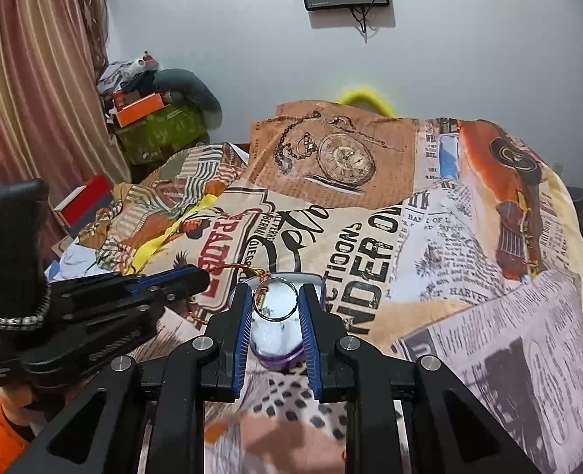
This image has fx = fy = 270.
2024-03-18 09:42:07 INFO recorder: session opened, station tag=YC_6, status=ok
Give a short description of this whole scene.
A black gripper with blue-lined fingers reaches over a surface covered in a patterned cloth with printed words and pictures. A purple and white container sits near the middle, with a pale wall behind and a striped curtain and a pile of belongings to the left.
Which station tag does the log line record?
YC_6
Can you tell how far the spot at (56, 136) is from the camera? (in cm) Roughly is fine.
107 centimetres
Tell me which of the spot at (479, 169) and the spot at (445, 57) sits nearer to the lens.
the spot at (479, 169)
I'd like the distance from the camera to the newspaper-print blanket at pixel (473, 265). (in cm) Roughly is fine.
25 centimetres
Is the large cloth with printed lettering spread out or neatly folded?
Spread
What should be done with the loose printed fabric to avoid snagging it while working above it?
Keep the gripper tips clear of its folds.
